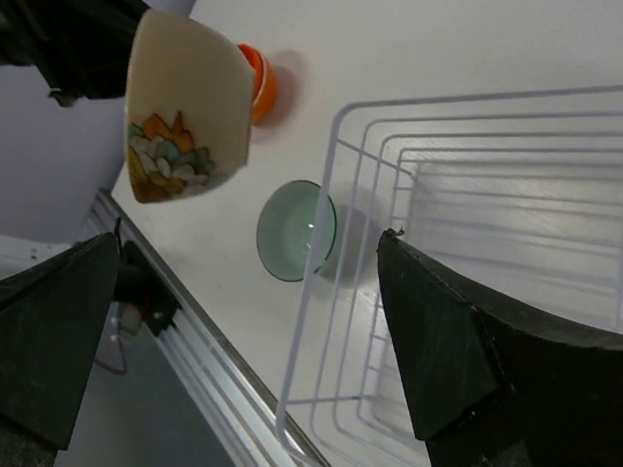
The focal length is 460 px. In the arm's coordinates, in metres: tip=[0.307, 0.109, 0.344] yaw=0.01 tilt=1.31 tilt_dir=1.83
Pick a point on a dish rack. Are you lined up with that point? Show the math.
Dish rack: at (501, 184)
Spot straight below the gripper: (527, 306)
Offset right in the picture: about -0.004 m
Offset up in the picture: about 0.108 m
Picture right, in the arm's axes = (cos(yaw), sin(yaw)) = (cos(0.01), sin(0.01)) = (1.000, 0.010)
Picture up, in the arm's axes = (-sin(yaw), cos(yaw)) = (-0.010, 1.000)
Move = offset right * picture right + offset up * picture up = -0.004 * (1.000, 0.010) + 0.108 * (-0.010, 1.000) = (-0.005, 0.108) m
Goal = tip + move = (0.307, 0.109) + (-0.005, 0.108) = (0.302, 0.217) m
Distance to move = sqrt((-0.005)^2 + 0.108^2) = 0.108 m
Lined up (within 0.02 m)? 0.108 >= 0.02, so no
